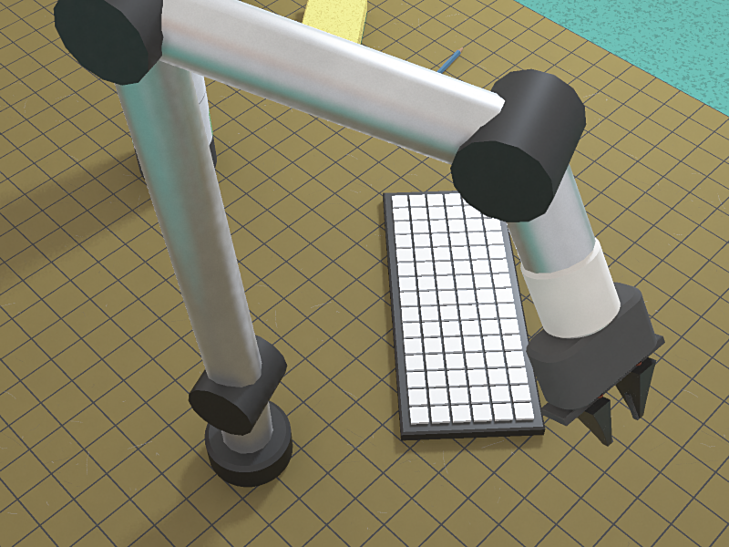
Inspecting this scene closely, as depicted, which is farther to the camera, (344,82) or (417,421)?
(417,421)

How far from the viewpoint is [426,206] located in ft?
3.48

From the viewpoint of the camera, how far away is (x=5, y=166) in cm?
112.3

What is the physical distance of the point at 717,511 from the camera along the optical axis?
0.85 m

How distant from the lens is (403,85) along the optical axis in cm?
52.0

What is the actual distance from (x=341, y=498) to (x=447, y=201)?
1.171 feet

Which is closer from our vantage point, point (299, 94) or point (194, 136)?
point (299, 94)

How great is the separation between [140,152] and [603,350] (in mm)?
299

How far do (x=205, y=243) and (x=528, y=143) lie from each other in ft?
0.79

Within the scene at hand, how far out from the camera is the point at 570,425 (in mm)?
906

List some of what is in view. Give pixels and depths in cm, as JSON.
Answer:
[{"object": "keyboard", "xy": [456, 322], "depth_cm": 96.0}]

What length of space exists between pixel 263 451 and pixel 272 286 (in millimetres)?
213

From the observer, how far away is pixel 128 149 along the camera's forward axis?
1.14m

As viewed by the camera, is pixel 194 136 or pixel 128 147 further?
pixel 128 147

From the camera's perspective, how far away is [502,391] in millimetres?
910

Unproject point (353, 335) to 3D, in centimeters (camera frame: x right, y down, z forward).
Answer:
(-1.1, 6.0, 97.2)

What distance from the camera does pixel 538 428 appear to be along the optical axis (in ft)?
2.92

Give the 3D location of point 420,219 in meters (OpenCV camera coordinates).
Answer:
(0.059, -0.057, 1.047)
